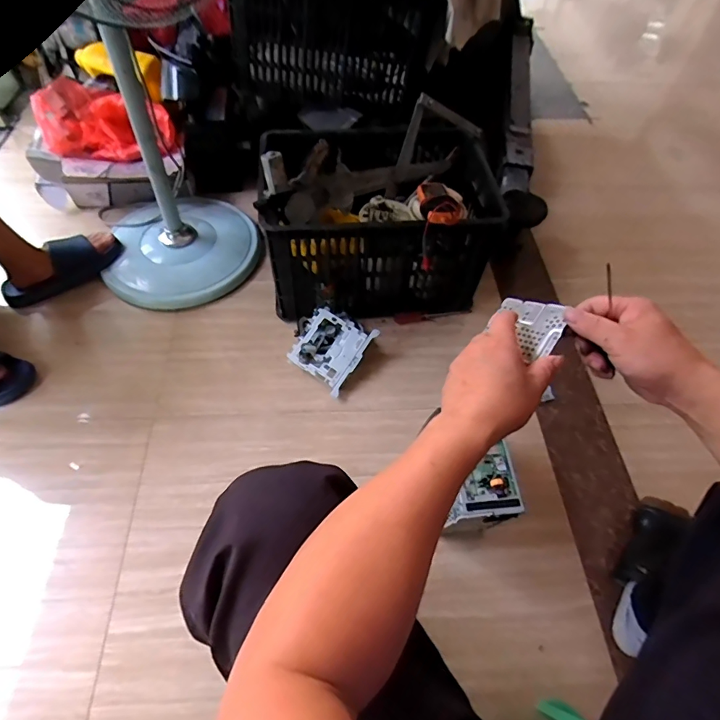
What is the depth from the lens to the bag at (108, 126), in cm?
115.5
